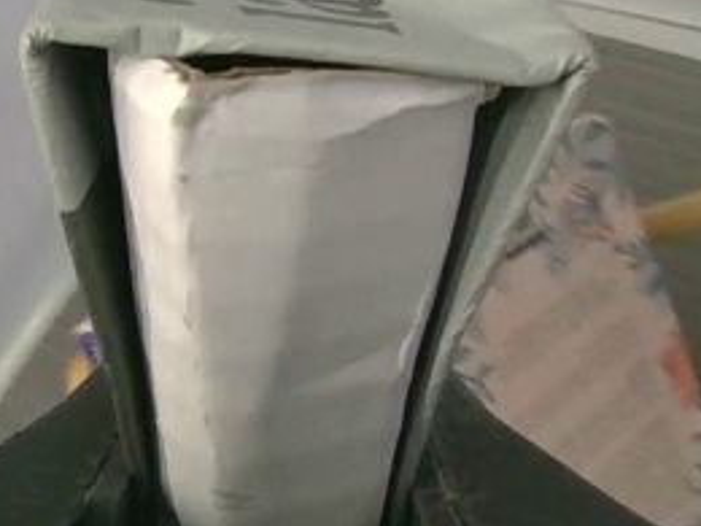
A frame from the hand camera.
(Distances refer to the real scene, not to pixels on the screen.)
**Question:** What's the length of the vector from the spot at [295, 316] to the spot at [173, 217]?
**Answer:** Around 12mm.

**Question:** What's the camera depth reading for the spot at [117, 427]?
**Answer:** Around 102mm.

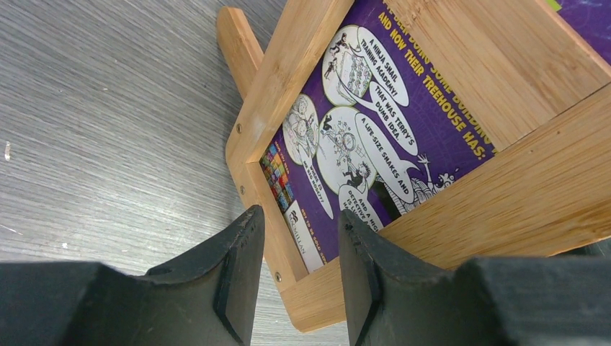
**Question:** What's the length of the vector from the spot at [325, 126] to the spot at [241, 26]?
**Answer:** Around 104mm.

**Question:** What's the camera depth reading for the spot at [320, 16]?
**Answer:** Around 137mm.

